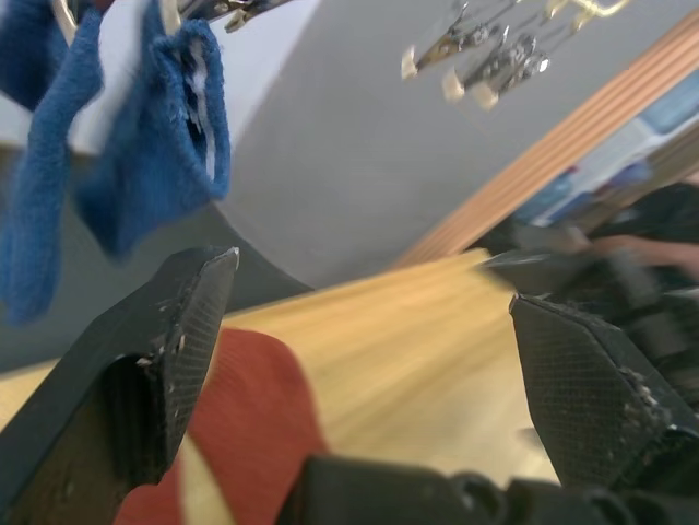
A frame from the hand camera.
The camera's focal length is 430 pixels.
Looking at the point at x=390, y=322 and the point at x=624, y=436, the one further back is the point at x=390, y=322.
From the lens, the point at x=161, y=415 is about 0.061 meters away.
The z-distance from the camera to the point at x=591, y=125 is 0.794 meters.
Relative to the camera, the point at x=419, y=349 sits at a depth of 0.398 meters.
Checking the point at x=406, y=282 against the point at x=400, y=362, the one with less depth is the point at x=400, y=362.
The distance separating the point at x=624, y=436 and the point at x=419, y=349 is roughly 0.339 meters.
